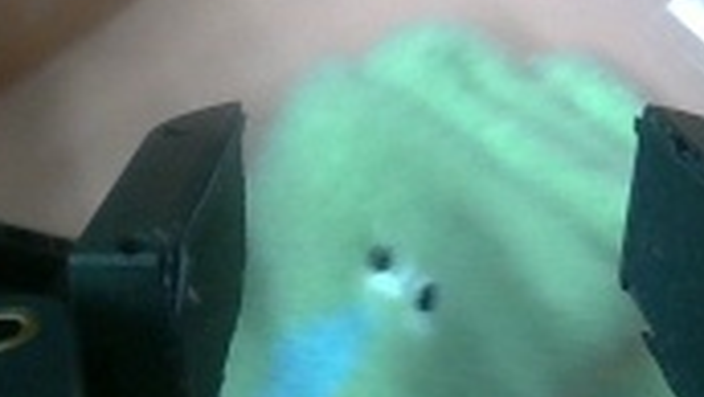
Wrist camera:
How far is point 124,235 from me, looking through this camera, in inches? about 2.7 inches
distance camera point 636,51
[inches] about 7.0 inches
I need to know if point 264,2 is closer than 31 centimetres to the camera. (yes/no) yes
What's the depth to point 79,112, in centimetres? about 21.1 centimetres
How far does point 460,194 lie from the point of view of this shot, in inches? about 5.1 inches
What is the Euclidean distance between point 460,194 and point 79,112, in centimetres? about 11.6 centimetres
